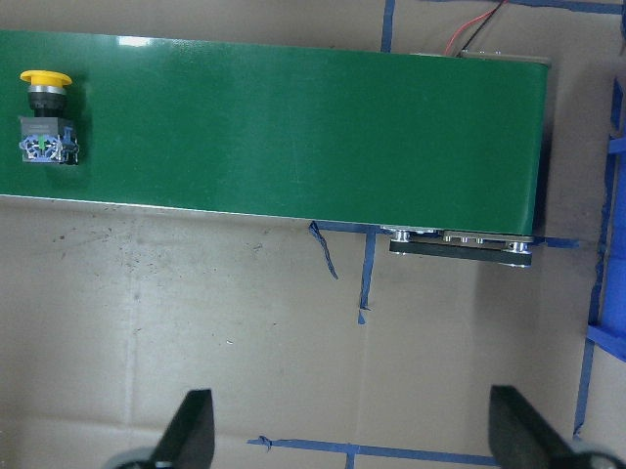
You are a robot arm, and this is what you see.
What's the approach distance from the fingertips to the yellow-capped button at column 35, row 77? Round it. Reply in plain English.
24 centimeters or so.
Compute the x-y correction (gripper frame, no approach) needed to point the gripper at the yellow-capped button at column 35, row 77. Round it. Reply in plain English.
It needs 25 centimeters to the left and 17 centimeters up.
